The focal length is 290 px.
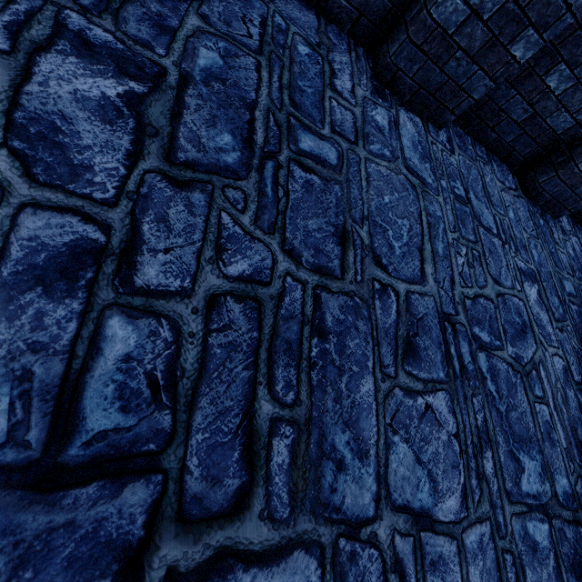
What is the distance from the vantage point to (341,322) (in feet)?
4.94

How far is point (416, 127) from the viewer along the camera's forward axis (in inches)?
111

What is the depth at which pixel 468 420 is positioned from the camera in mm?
1780

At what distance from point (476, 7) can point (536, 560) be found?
3.72 meters

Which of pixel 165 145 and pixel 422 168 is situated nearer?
pixel 165 145

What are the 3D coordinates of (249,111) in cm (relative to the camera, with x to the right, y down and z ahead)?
(-24, -103, 167)

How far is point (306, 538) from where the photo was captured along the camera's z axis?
108 centimetres

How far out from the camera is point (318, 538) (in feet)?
3.60

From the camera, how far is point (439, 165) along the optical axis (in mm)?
2805

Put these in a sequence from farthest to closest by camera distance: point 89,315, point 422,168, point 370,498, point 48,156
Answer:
point 422,168 → point 370,498 → point 48,156 → point 89,315

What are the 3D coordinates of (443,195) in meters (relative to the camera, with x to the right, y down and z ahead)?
(1.38, -0.87, 2.63)

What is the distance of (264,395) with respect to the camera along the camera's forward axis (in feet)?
3.84

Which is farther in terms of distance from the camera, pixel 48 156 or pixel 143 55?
pixel 143 55

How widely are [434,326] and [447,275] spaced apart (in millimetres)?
534

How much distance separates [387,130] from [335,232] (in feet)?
4.61

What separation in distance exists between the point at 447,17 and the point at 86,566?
11.9 ft

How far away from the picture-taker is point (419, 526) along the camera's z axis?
1.35 metres

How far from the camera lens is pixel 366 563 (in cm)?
116

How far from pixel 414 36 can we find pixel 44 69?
2.62 m

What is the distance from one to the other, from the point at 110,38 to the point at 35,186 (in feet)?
2.90

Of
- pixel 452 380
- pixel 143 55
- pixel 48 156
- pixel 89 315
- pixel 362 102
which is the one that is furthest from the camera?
pixel 362 102

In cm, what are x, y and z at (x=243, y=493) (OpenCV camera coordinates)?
(-17, 71, 102)

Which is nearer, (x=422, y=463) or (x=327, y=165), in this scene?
(x=422, y=463)
